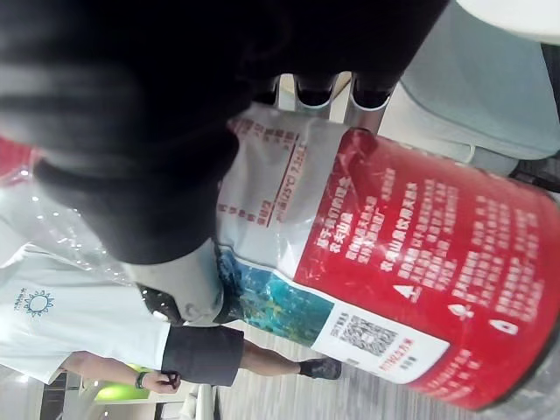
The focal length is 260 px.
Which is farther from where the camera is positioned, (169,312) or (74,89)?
(169,312)

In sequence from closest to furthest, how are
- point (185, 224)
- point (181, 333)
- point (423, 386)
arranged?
1. point (185, 224)
2. point (423, 386)
3. point (181, 333)

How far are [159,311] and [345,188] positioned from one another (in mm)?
66

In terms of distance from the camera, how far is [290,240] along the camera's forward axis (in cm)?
7.4

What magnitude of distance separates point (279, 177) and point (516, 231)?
66 mm

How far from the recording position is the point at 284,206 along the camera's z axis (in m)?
0.074

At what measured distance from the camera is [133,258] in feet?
0.209

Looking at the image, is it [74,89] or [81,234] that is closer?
[74,89]

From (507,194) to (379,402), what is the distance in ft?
3.677

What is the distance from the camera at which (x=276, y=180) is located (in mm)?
74

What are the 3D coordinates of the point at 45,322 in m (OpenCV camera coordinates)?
(-0.709, 0.322, 0.809)

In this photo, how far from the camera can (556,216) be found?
76 mm

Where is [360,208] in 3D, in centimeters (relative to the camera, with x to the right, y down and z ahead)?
(2.4, -0.3, 7.2)

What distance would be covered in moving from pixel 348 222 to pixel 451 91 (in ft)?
1.889

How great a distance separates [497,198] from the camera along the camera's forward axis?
0.075 m

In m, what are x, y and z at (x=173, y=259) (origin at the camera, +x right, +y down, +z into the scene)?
(-0.025, 0.010, 0.066)

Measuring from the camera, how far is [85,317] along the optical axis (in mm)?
846

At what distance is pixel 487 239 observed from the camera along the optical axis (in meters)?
0.070

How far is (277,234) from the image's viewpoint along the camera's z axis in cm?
7.5

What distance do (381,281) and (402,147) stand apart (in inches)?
1.67

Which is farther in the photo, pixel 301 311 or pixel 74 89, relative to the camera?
pixel 301 311

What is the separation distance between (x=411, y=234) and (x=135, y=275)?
2.94 inches

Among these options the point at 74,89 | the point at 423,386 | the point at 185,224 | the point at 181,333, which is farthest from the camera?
the point at 181,333
